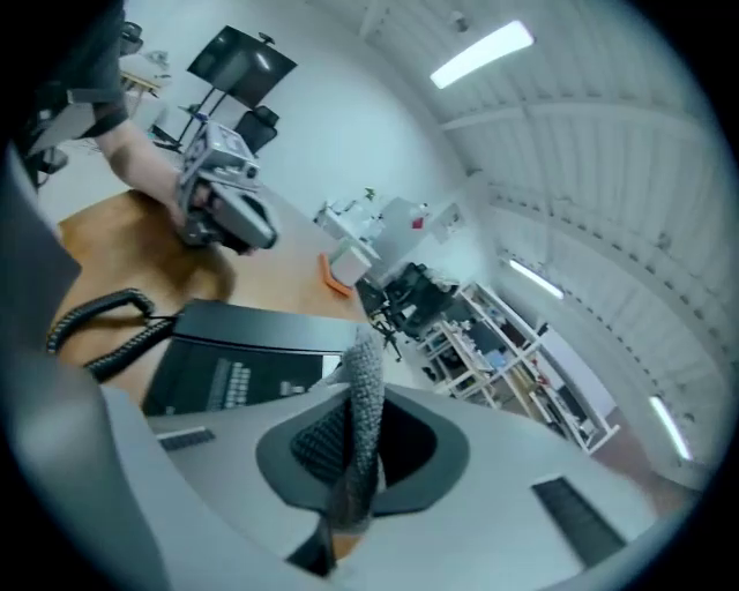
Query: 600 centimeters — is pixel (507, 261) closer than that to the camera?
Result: Yes
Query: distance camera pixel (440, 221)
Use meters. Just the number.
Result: 2.646
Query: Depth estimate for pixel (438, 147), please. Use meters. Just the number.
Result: 2.017
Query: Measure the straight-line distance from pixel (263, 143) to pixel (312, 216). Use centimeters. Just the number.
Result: 110.9
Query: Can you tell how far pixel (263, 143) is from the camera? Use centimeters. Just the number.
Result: 149.1
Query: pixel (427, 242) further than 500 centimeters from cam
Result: No
